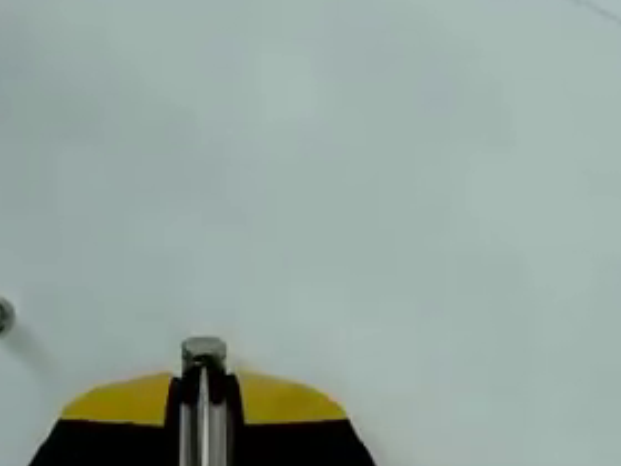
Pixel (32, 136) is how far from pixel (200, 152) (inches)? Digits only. 3.6
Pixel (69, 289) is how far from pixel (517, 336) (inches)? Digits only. 6.9
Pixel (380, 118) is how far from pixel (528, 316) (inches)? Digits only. 4.2
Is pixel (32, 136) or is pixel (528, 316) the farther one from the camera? pixel (32, 136)
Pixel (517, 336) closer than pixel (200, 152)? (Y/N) Y.
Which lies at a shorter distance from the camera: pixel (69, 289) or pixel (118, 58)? pixel (69, 289)
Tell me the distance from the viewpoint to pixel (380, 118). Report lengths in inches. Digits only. 8.1
